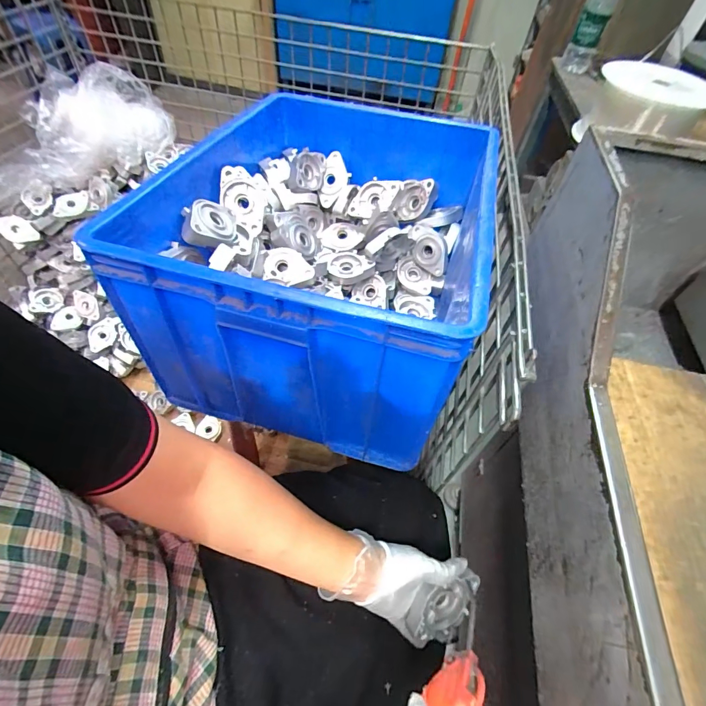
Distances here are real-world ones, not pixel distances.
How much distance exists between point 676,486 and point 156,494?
0.435 meters

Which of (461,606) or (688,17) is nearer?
(461,606)

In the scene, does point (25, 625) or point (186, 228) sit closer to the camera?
point (25, 625)

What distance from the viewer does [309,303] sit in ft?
1.144

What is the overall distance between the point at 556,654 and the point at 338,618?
0.232 metres

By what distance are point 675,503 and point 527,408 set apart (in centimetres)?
17.3

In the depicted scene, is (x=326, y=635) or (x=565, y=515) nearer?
(x=565, y=515)

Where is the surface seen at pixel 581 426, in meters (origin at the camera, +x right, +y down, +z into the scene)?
(0.206, 0.067, 0.349)

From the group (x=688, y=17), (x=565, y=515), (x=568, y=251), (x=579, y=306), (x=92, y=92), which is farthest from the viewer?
(x=688, y=17)

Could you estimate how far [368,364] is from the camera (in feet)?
1.339

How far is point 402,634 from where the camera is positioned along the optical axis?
47.2 centimetres

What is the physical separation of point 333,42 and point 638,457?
1.130 metres

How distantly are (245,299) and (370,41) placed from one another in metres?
0.946

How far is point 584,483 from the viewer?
12.79 inches

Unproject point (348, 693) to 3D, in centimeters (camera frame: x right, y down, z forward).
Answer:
(-0.5, 37.5, 42.6)

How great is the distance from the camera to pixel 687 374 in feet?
1.328

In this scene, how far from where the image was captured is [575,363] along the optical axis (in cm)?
38.7

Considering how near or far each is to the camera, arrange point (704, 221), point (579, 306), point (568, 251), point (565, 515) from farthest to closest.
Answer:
point (704, 221) > point (568, 251) > point (579, 306) > point (565, 515)

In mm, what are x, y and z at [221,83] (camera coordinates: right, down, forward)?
(-366, -750, 1081)

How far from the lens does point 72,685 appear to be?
8.36 inches

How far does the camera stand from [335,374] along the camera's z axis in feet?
1.453

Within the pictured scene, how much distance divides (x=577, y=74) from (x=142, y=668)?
7.532 feet

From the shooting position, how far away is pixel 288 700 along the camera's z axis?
39.3cm
